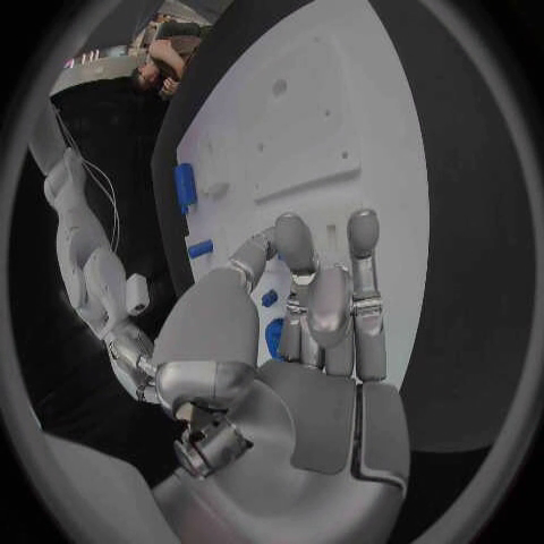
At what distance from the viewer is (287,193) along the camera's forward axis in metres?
0.138

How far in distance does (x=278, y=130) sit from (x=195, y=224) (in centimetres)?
21.7

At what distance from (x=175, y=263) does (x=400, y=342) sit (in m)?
0.569

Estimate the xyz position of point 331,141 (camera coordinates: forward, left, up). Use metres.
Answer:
(0.096, -0.043, 0.080)

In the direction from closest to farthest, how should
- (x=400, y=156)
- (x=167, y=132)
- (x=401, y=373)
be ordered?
(x=400, y=156)
(x=401, y=373)
(x=167, y=132)

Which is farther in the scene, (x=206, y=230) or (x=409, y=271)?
(x=206, y=230)

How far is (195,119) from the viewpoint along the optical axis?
0.659 feet

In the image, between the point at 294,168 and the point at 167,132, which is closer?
the point at 294,168

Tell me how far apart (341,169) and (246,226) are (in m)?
0.119

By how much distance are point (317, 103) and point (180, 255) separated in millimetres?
428

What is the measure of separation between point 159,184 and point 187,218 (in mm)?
292

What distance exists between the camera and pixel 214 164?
0.189 metres

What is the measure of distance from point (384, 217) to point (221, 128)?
0.684 ft

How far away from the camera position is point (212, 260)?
0.239m

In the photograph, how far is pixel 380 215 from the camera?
0.096 m

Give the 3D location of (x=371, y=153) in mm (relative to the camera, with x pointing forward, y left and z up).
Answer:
(86, -70, 69)

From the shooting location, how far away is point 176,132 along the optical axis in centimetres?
26.3

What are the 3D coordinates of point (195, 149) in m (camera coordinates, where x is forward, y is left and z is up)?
(0.217, 0.137, 0.174)

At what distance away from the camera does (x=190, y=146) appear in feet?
0.740

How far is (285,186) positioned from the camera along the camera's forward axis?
0.432ft

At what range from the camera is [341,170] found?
0.324 ft

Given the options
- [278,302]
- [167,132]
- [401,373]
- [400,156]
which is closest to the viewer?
[400,156]

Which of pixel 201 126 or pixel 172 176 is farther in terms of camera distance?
pixel 172 176
